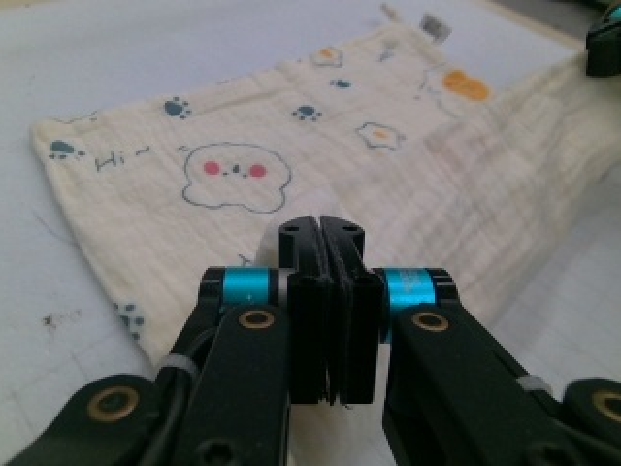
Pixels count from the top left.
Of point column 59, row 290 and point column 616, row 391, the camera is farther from point column 59, row 290.
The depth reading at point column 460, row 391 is six centimetres.
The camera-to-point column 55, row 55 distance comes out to twenty-five centimetres.
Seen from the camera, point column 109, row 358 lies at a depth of fourteen centimetres.
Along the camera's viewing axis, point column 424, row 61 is thirty-four centimetres out.
